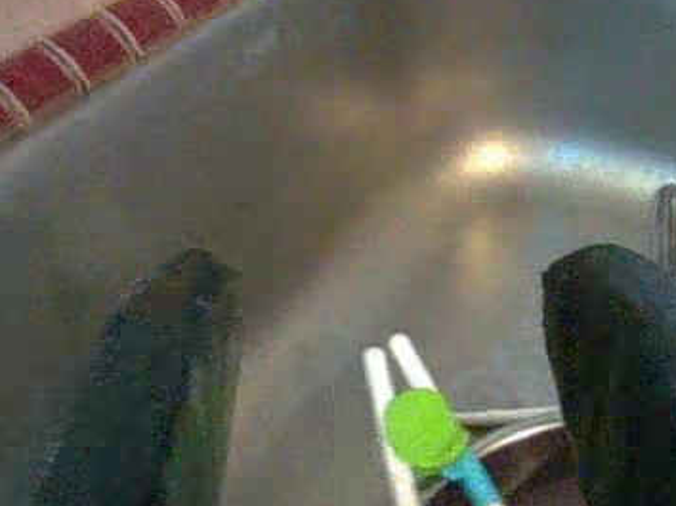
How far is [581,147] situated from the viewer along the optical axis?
1.120 ft

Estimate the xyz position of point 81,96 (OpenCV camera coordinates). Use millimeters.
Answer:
(-70, -43, 206)

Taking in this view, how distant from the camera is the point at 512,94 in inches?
13.36

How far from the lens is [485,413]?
264 millimetres

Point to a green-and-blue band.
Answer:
(424, 443)

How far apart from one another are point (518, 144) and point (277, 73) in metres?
0.130

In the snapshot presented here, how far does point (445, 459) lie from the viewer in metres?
0.247

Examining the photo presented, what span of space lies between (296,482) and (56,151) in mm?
130

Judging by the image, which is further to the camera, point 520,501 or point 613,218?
point 613,218

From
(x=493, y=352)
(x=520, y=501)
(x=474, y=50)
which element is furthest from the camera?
(x=474, y=50)

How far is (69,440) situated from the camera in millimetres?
63

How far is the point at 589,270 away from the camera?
8.8 cm

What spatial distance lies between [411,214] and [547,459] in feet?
0.406

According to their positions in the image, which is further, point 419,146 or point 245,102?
point 419,146

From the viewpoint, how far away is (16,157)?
0.195 metres

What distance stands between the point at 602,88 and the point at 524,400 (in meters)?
0.145

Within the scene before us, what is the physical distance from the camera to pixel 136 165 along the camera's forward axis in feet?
0.748

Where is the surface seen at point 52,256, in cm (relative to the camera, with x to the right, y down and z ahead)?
(-7.8, 0.1, 20.9)
